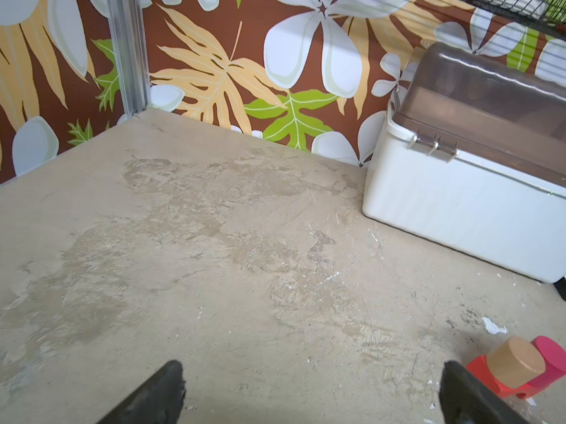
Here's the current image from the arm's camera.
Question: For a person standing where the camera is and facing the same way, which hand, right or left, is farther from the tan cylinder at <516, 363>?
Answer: left

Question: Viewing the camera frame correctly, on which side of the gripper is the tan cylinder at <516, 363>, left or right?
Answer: right

